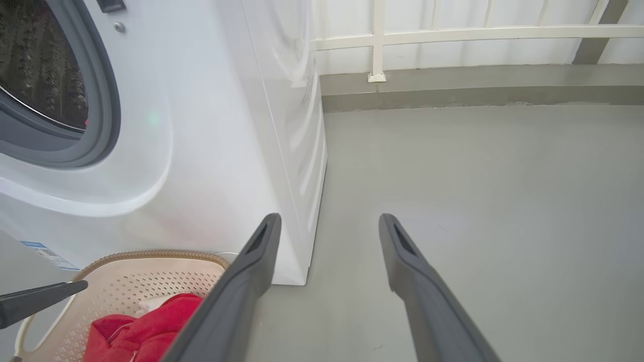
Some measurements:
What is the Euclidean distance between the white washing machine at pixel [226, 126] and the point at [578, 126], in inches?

about 37.7 in

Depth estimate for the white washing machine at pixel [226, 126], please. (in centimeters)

about 22.3 cm

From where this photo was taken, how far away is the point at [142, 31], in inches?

about 7.5 in

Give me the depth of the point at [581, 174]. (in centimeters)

about 54.9 cm

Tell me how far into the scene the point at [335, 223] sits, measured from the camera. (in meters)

about 0.538 m

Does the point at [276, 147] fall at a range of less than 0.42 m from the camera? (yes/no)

yes

